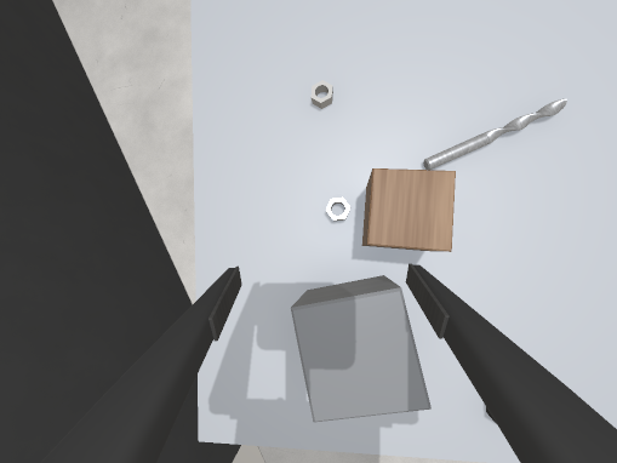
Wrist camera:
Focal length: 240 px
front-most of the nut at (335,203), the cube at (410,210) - the cube
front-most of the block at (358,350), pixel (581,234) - the block at (358,350)
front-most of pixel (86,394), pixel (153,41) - pixel (153,41)
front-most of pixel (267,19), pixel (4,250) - pixel (267,19)
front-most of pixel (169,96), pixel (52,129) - pixel (169,96)
